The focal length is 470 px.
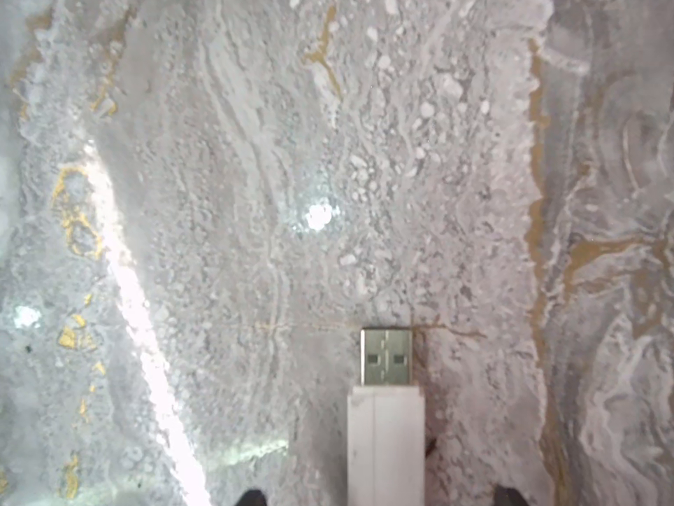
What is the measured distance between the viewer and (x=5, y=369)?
0.409ft

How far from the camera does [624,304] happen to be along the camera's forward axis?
104mm

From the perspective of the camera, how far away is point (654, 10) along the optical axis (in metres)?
0.10

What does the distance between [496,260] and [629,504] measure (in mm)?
62

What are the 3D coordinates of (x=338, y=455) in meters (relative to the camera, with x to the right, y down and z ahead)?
(0.001, 0.045, 0.114)

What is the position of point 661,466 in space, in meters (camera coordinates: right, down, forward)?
(0.076, 0.047, 0.105)

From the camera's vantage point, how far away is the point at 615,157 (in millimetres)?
103

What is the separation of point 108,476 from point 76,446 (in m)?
0.01

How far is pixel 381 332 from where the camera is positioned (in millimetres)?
108

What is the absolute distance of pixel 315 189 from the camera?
113 mm

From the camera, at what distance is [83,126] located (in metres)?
0.12

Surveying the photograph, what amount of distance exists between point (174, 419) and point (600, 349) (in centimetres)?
10.4

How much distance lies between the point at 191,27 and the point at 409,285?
77 mm

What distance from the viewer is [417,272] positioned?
0.361 ft

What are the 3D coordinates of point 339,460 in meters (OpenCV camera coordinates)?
(0.001, 0.046, 0.114)

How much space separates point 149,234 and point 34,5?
58 millimetres

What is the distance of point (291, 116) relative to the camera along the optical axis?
113 millimetres

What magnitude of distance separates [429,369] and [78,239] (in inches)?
3.56
